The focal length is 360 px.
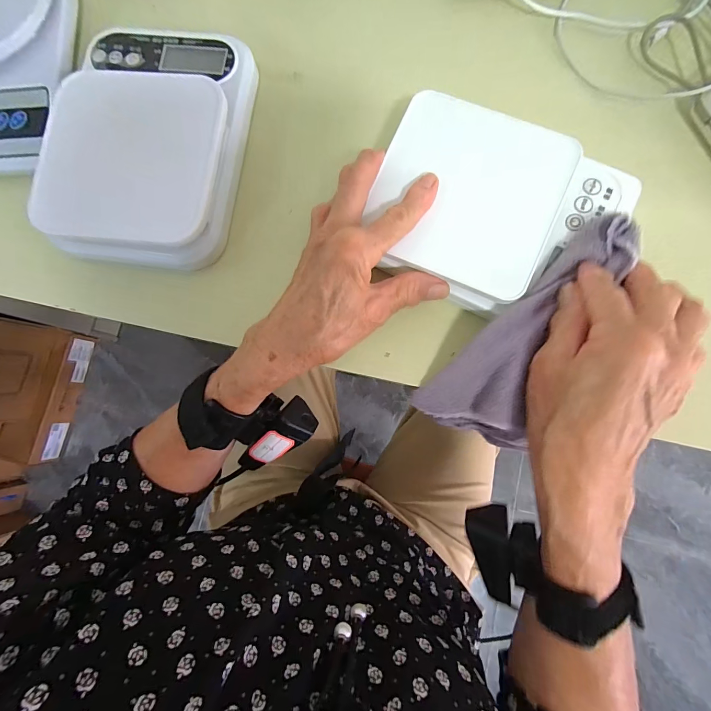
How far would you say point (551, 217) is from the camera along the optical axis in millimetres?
243

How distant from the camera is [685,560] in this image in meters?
0.879

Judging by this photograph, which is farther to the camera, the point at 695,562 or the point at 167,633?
the point at 695,562

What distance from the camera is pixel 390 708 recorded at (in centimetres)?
18.9

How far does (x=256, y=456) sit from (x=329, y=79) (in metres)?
0.324

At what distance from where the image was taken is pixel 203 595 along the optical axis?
0.683 ft

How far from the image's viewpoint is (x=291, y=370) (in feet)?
0.761

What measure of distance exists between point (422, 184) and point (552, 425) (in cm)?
17.1

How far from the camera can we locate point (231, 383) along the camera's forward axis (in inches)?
9.38

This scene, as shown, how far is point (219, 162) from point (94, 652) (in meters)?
0.306

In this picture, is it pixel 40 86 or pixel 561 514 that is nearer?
pixel 561 514

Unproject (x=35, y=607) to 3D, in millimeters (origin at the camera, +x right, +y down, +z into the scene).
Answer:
(-165, 130, 187)

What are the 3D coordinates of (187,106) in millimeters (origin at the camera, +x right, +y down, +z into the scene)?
(-127, -188, 275)

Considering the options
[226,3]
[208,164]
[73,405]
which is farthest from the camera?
[73,405]

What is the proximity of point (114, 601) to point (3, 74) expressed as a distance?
409 millimetres

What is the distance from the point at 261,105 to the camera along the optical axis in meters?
0.303

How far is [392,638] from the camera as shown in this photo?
230 mm

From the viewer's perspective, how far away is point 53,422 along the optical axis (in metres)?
1.025

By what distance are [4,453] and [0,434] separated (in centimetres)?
5.2

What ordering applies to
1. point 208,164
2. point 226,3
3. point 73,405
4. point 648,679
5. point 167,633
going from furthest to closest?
1. point 73,405
2. point 648,679
3. point 226,3
4. point 208,164
5. point 167,633

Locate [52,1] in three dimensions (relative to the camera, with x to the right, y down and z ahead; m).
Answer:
(-0.258, -0.301, 0.308)

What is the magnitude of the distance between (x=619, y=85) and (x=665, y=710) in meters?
1.310

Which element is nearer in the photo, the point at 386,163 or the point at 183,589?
the point at 183,589
